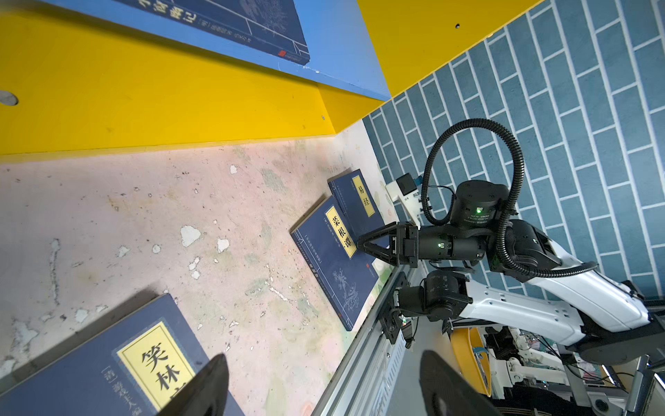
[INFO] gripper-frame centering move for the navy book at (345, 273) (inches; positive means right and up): 1.7, -6.6
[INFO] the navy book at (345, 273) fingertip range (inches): 12.7
